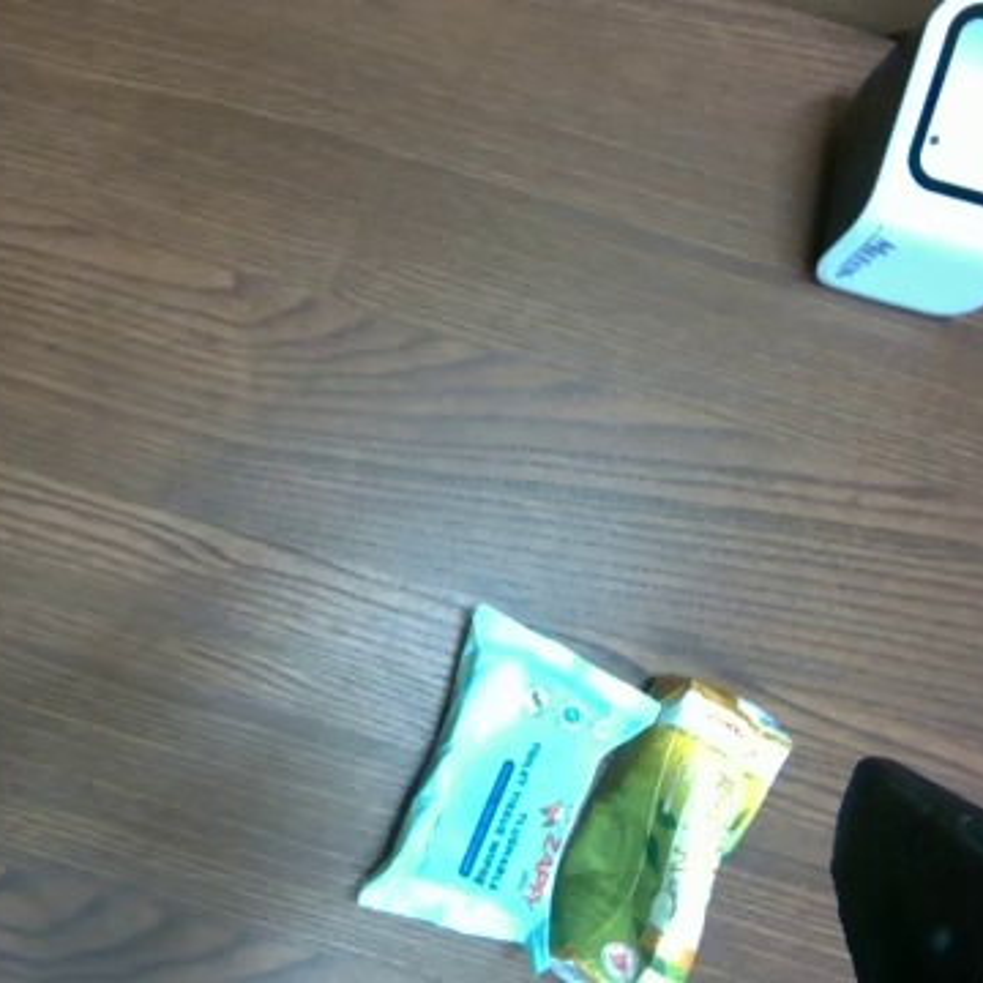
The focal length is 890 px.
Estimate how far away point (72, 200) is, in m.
0.43
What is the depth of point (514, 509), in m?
0.42
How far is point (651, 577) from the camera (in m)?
0.42
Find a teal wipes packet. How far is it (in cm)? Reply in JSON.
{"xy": [539, 714], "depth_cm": 37.3}
